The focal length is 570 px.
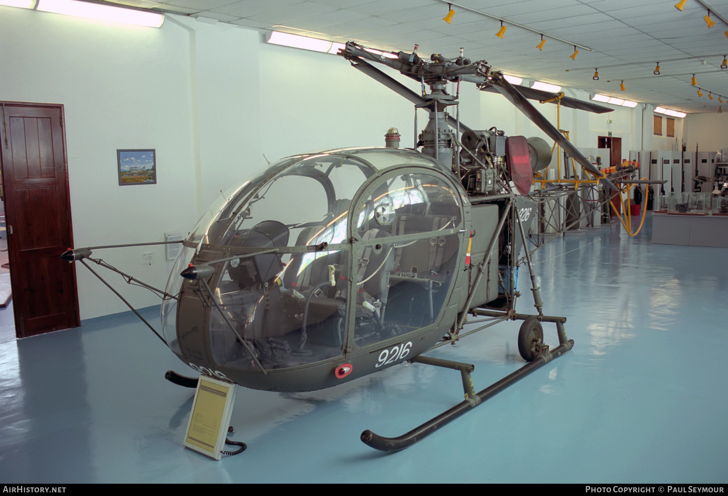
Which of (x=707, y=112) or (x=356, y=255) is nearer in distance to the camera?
(x=356, y=255)

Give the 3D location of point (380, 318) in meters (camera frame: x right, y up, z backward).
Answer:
(0.09, -0.40, -3.26)

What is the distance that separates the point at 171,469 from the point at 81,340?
9.45 feet

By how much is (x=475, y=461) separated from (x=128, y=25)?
552 cm

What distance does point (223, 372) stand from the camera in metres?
2.89

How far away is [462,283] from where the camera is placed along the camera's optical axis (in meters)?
3.79

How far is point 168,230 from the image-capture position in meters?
6.54

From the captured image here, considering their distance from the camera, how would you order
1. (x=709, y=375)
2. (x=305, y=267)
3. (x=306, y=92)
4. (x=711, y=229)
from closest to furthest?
(x=305, y=267), (x=709, y=375), (x=306, y=92), (x=711, y=229)

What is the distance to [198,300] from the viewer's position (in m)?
2.88

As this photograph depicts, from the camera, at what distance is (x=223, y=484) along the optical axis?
2791 mm

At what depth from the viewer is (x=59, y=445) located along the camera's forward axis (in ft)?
10.6

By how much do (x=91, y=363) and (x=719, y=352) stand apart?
5.08 metres

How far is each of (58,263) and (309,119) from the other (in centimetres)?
381

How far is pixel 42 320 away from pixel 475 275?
423 centimetres

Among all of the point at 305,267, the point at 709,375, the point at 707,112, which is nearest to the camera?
the point at 305,267

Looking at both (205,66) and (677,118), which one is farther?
(677,118)

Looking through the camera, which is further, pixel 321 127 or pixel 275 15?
pixel 321 127

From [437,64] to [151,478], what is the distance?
3.04m

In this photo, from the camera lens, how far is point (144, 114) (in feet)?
20.4

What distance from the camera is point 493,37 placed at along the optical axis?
7.89 m

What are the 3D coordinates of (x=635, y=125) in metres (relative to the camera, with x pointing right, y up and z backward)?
(8.48, 3.82, -17.92)

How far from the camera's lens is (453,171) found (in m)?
4.23

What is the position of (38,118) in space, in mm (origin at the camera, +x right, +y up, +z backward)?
(-3090, 1233, -5445)
